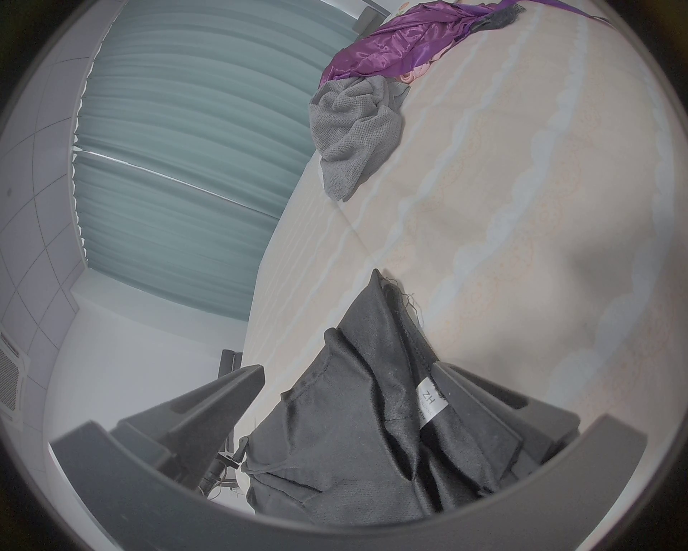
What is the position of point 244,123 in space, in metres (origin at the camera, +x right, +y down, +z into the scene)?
(-0.690, -1.058, 0.968)

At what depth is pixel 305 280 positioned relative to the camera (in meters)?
0.33

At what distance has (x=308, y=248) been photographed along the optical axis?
374 millimetres

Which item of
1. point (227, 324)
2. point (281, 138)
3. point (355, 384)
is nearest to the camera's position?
point (355, 384)

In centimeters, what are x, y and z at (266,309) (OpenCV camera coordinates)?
(-25.0, 11.1, 57.1)

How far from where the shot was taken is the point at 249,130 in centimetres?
101.3

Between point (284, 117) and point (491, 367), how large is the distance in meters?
1.55

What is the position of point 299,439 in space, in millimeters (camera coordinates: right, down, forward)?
(-49, 183, 163)

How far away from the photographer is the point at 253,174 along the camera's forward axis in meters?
1.24

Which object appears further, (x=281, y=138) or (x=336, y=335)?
(x=281, y=138)

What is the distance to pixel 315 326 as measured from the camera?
24.3 cm

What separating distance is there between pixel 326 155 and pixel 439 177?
7.18 inches

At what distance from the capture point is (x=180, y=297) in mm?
1923

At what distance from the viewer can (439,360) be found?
0.307 ft

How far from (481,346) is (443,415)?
0.04m

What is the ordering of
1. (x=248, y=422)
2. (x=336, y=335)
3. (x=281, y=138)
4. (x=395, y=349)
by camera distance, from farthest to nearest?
(x=281, y=138) → (x=248, y=422) → (x=336, y=335) → (x=395, y=349)

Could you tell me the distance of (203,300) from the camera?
2.05 metres

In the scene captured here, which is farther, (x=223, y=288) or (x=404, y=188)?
(x=223, y=288)

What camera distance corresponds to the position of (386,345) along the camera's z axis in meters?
0.12

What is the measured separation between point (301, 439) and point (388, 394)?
0.469 ft

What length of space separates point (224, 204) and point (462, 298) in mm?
1752

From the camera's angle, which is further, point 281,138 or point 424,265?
point 281,138

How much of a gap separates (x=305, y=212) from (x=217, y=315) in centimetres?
259.1
